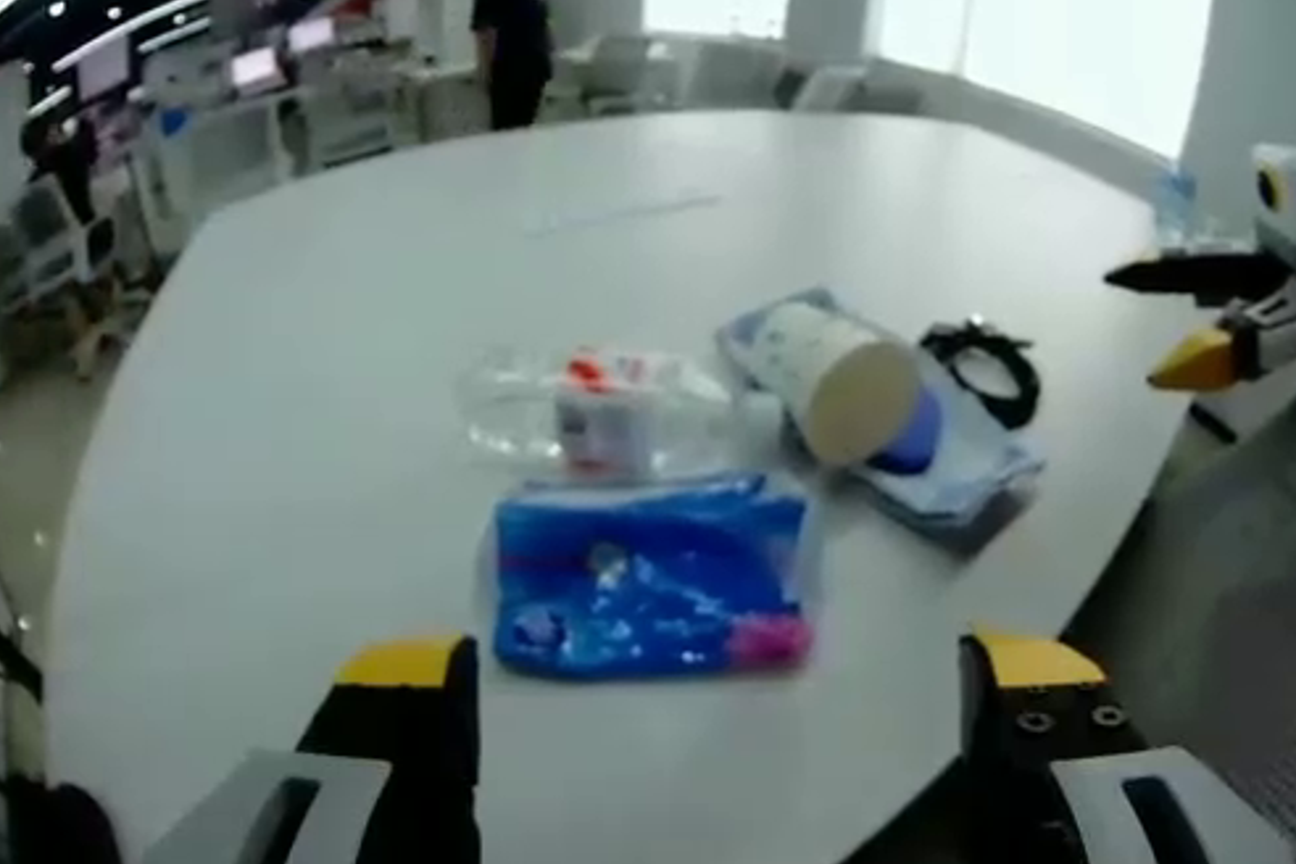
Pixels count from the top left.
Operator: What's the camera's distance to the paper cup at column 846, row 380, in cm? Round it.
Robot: 26 centimeters
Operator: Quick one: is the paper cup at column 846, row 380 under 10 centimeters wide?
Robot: yes
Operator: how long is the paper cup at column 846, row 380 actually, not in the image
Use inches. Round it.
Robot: 4 inches
